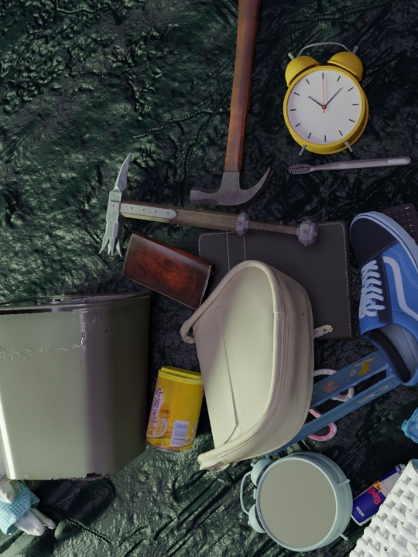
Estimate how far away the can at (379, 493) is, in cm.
92.4
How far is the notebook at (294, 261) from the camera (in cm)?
97.0
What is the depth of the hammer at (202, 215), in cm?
96.2
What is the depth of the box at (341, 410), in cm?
91.9
